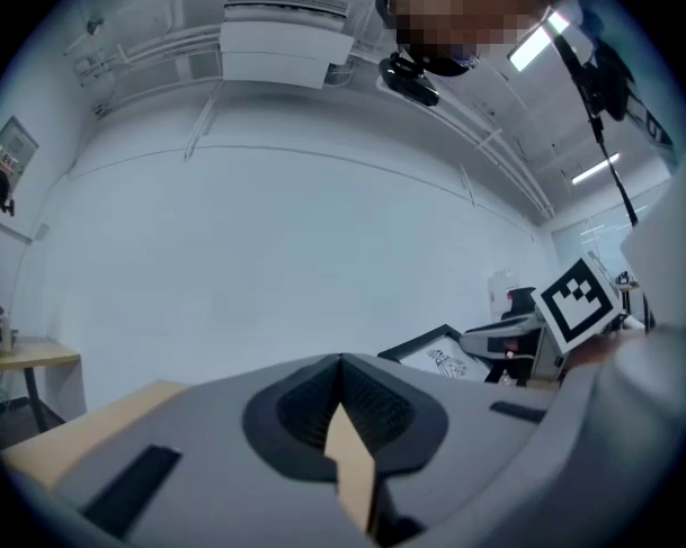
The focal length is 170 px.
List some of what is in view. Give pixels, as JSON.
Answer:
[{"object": "small side table", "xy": [28, 351]}]

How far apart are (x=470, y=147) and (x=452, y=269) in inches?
81.46

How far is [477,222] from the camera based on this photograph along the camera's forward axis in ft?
4.482

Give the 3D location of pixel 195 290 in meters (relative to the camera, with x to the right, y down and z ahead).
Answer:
(-0.621, 0.072, 0.581)

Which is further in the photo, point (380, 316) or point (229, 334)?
point (380, 316)

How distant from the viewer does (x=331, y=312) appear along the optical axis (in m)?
0.759

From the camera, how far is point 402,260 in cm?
95.2

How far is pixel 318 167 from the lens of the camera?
2.953 ft

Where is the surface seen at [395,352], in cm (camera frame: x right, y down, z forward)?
(6.7, 9.9, 19.9)

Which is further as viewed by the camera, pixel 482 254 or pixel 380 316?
pixel 482 254

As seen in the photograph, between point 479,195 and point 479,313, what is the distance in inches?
53.03

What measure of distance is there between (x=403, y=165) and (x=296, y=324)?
1.342m

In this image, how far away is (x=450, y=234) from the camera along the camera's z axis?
116.2 cm

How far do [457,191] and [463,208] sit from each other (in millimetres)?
188

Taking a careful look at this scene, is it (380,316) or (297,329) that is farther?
(380,316)

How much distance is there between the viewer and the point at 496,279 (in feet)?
3.823

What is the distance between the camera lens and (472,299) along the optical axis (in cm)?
111.7

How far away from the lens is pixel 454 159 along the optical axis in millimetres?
1544
